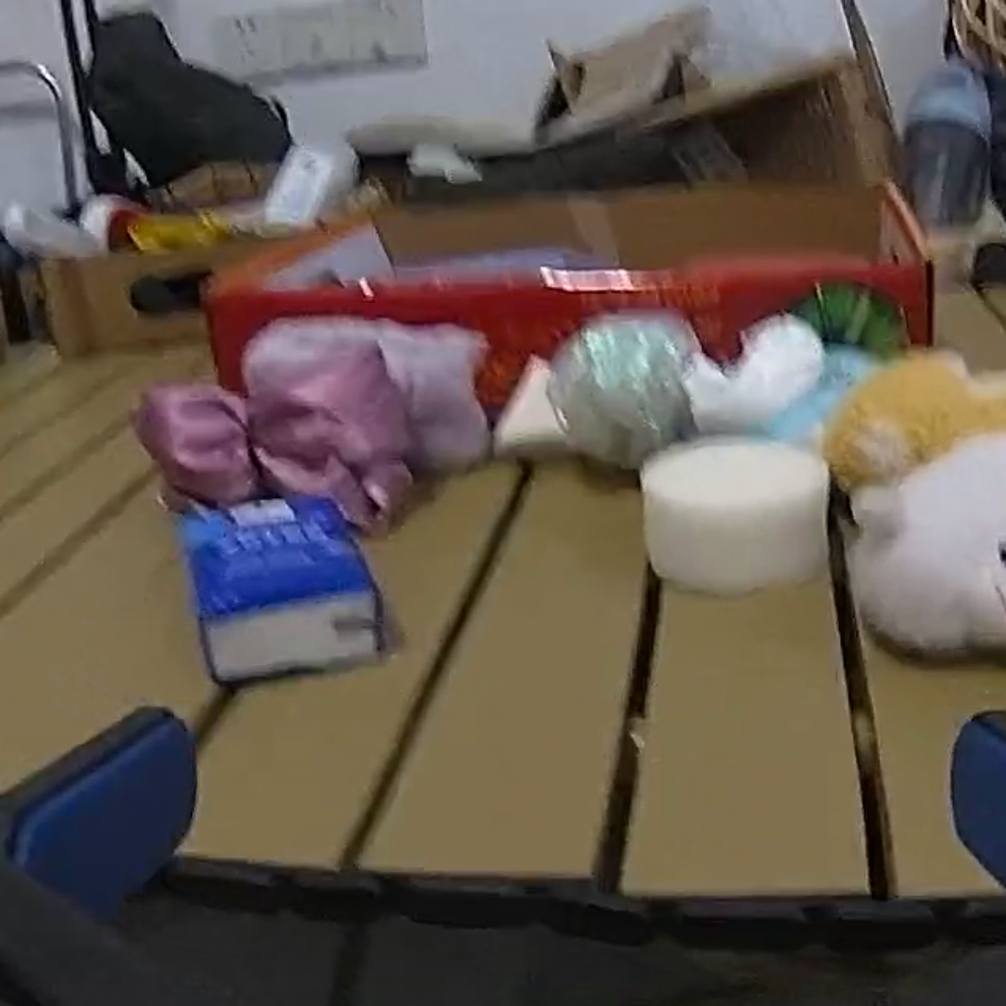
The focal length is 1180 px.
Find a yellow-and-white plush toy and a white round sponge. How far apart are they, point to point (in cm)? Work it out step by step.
Yellow-and-white plush toy: at (976, 513), depth ≈ 30.4 cm
White round sponge: at (734, 513), depth ≈ 35.2 cm
Difference in the image plane ≈ 6.0 cm
Depth difference = 35.2 - 30.4 = 4.8 cm
Distance = √(difference in the image plane² + depth difference²) = √(6.0² + 4.8²) = 7.7 cm
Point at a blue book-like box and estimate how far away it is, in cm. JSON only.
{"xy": [281, 585], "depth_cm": 33.0}
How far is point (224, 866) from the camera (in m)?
0.25
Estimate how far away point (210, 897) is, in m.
0.25
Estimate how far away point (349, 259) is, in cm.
68.0
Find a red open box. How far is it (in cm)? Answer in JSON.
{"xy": [558, 290], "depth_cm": 48.7}
